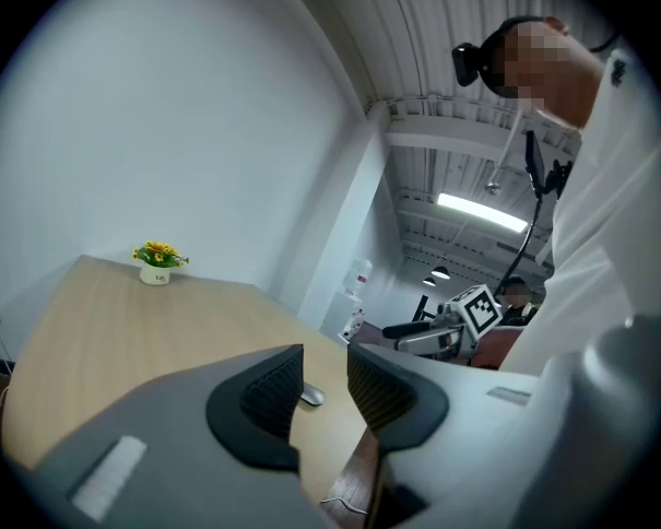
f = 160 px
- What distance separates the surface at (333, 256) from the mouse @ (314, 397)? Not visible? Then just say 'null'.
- Estimated: 1.34 m.
